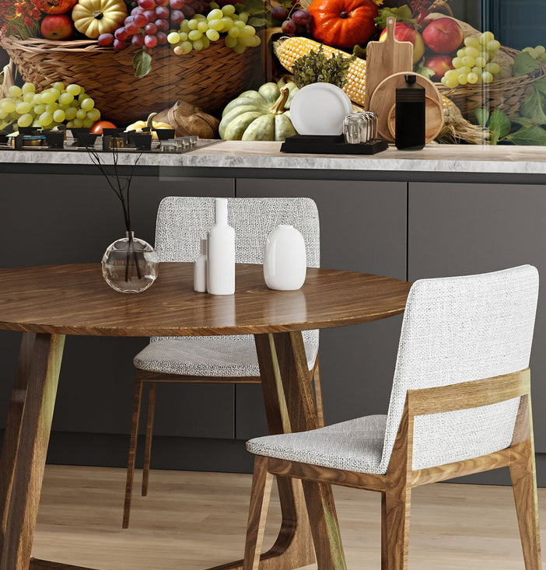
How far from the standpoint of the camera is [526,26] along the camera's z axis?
23.6 ft

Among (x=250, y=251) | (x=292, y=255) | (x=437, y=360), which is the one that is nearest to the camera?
(x=437, y=360)

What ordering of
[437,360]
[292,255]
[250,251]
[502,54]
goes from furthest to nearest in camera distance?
[502,54]
[250,251]
[292,255]
[437,360]

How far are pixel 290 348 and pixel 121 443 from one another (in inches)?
81.8

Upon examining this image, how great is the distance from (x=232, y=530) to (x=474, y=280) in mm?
1995

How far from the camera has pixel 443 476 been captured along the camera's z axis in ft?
13.7

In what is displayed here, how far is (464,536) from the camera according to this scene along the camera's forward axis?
5.77 meters

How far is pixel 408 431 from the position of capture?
13.2ft

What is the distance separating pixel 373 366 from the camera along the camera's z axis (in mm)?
6579

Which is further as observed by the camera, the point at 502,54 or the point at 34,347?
the point at 502,54

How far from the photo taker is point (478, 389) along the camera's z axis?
13.7 ft

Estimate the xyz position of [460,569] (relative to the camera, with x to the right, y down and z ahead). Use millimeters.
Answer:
(467, 710, 5348)

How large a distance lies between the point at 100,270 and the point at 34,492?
1.00 meters

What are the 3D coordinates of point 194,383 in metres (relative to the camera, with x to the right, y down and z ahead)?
(-0.24, 0.30, 6.60)

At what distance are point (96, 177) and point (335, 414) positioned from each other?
41.3 inches

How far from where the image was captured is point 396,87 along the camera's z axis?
728 cm

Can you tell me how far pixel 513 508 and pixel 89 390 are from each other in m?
1.44

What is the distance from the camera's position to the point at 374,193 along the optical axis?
21.2 ft

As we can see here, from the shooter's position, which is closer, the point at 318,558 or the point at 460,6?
the point at 318,558

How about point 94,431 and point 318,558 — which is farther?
point 94,431

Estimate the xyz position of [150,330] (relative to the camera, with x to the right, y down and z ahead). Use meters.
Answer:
(-0.24, 0.09, 4.12)

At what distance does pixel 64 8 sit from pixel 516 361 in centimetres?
375

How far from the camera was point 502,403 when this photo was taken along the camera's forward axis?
434cm
